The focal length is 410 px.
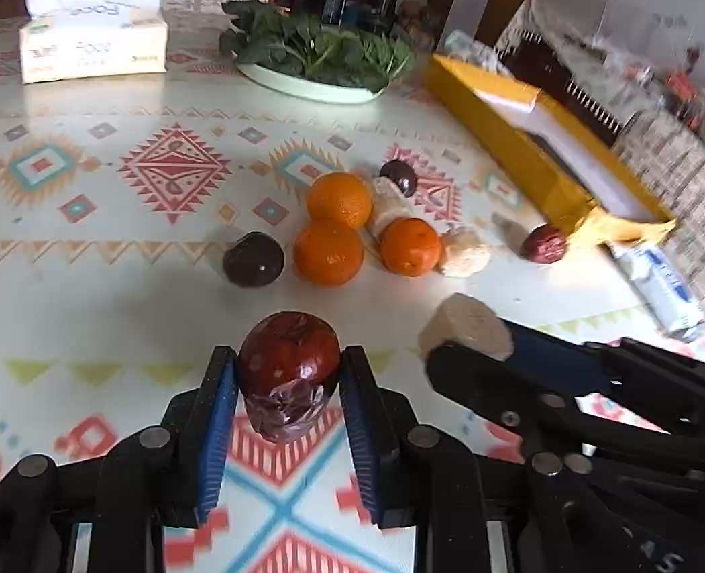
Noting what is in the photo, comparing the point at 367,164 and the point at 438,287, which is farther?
the point at 367,164

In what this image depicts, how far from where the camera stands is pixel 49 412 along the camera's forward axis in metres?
0.121

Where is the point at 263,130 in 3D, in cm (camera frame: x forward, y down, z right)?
(29.7, -12.0, -6.7)

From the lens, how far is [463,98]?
424mm

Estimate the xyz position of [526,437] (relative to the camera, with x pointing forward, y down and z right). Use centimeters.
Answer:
(10.2, 4.2, 4.9)

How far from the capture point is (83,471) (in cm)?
6.4

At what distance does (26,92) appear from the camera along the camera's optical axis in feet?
0.801

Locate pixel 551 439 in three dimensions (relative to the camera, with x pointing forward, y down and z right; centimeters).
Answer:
(9.3, 4.0, 5.3)

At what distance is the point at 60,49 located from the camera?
9.52 inches

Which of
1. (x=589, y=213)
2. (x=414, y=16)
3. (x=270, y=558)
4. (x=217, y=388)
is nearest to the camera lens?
(x=217, y=388)

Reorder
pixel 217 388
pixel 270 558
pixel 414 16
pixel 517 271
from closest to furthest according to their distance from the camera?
pixel 217 388
pixel 270 558
pixel 517 271
pixel 414 16

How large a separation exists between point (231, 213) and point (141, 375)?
11.1 cm

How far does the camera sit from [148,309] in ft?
0.549

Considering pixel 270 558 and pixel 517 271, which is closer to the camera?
pixel 270 558

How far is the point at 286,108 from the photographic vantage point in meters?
0.334

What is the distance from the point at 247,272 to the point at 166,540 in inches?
4.62

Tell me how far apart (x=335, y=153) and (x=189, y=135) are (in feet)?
0.362

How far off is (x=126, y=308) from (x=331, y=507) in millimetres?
121

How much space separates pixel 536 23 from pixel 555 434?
188.2 cm

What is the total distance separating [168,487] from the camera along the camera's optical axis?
0.219 ft

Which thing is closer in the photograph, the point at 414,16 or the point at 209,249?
the point at 209,249

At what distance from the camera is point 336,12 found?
3.273m

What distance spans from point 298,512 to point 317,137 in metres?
0.268
